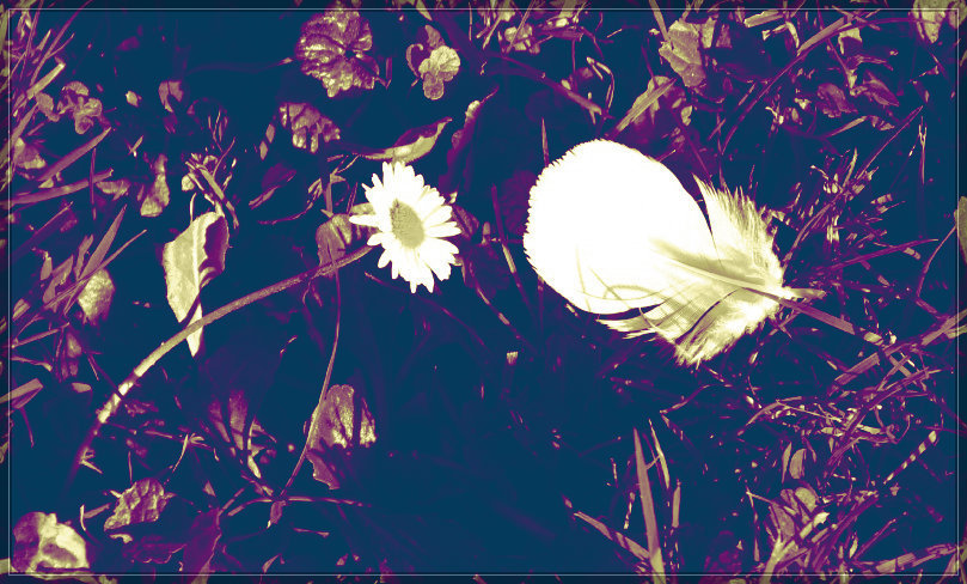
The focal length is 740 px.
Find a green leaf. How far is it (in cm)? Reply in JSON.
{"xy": [194, 267], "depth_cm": 12.2}
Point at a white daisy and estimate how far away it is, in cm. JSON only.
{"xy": [410, 226], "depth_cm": 11.9}
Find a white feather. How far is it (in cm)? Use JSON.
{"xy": [653, 250], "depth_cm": 11.6}
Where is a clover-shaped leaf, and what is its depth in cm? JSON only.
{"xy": [337, 50], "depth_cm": 12.2}
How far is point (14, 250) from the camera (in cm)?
12.5
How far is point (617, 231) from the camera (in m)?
0.116
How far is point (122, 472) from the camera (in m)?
0.122
